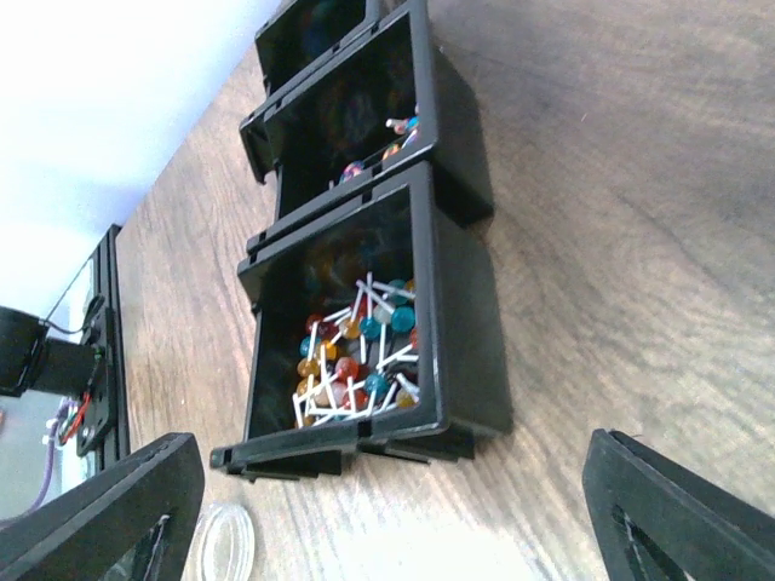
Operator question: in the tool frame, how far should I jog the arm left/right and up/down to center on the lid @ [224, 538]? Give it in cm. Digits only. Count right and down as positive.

[-12, 23]

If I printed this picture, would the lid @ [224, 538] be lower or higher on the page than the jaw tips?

lower

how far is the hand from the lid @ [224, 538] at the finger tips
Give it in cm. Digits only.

30

